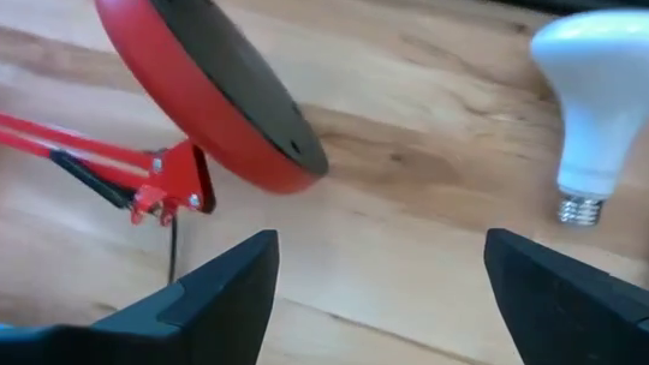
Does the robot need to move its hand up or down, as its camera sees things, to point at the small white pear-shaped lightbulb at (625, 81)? up
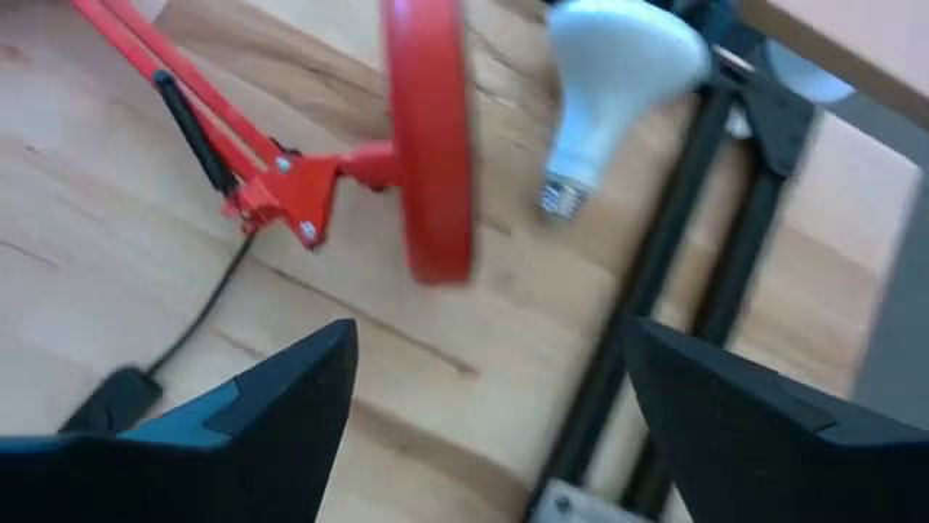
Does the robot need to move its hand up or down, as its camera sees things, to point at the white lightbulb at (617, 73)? up
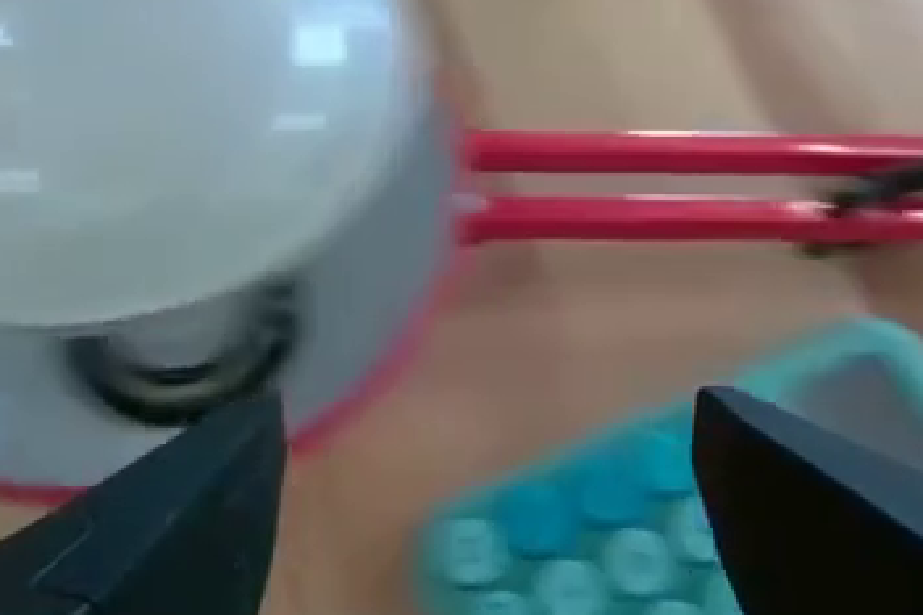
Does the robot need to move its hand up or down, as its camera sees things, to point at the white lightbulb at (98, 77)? up
